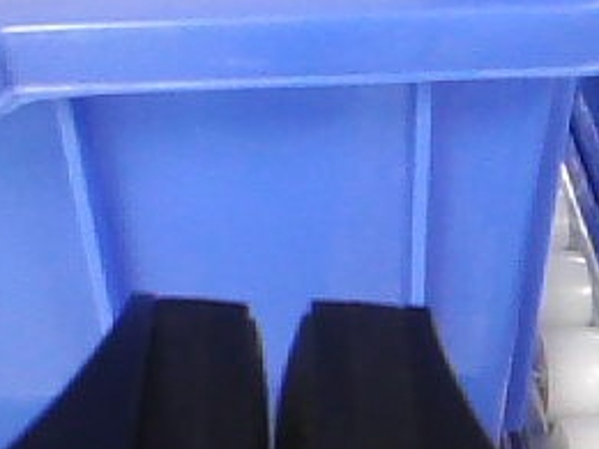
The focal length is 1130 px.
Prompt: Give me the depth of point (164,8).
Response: 19.0 centimetres

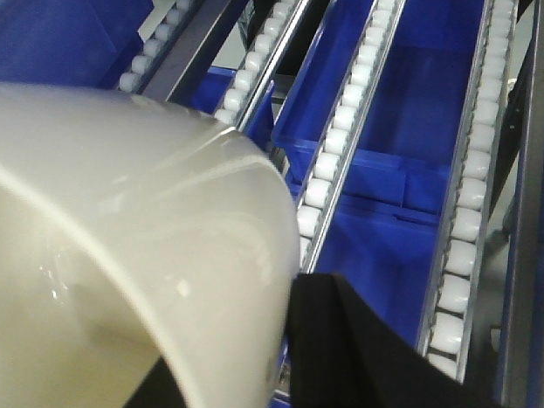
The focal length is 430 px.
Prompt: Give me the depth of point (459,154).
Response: 45.9 centimetres

